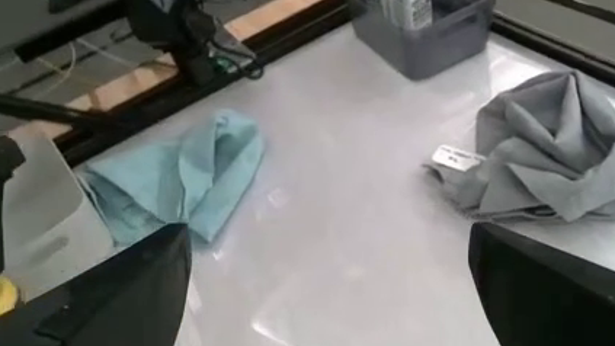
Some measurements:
Question: Camera-to-point at (284, 199) range? Tell me briefly.
Answer: Estimated at 53.5 centimetres.

Question: The point at (12, 262) closer than the point at (77, 71)?
Answer: Yes.

Question: What's the depth of the point at (204, 306) in this frame? Tell me briefly.
Answer: I'd say 46.4 centimetres.

Question: Give me the depth of the point at (515, 272). Tell me briefly.
Answer: I'd say 9.0 centimetres.

